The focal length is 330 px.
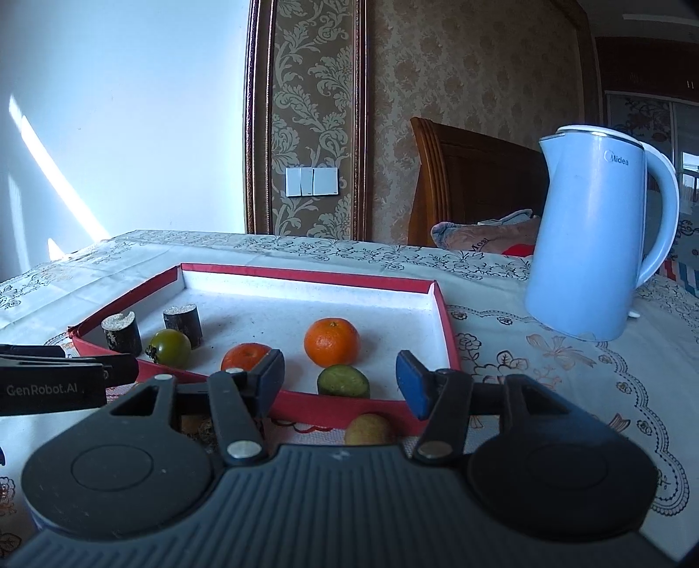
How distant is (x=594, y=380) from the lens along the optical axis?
0.21m

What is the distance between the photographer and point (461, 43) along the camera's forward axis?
44.46 inches

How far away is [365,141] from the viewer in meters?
1.02

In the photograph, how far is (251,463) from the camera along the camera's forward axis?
0.05 metres

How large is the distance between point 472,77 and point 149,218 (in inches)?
57.05

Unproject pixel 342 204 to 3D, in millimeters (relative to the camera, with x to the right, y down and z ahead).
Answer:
(8, -242, 1055)

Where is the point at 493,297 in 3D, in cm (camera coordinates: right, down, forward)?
(19.4, 2.5, 38.2)

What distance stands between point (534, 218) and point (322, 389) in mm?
1509

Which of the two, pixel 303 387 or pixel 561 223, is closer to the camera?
pixel 303 387

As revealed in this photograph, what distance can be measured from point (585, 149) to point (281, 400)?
363mm

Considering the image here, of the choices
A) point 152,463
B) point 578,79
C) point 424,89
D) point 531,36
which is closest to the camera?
point 152,463

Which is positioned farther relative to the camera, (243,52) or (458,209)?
(458,209)

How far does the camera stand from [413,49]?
1041 millimetres

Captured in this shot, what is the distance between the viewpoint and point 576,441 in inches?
1.92

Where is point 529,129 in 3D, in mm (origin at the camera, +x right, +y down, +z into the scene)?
(1089, -856, 1503)

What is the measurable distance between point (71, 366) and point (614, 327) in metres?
0.46

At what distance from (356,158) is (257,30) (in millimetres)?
537

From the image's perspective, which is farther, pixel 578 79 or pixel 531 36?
pixel 578 79

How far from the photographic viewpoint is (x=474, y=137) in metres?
1.25

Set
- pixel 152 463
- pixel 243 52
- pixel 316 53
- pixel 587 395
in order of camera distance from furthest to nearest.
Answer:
pixel 316 53 → pixel 243 52 → pixel 587 395 → pixel 152 463

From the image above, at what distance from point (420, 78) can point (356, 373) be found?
4.189 ft

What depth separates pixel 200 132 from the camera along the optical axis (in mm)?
822

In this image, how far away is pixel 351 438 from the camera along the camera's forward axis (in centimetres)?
15.4
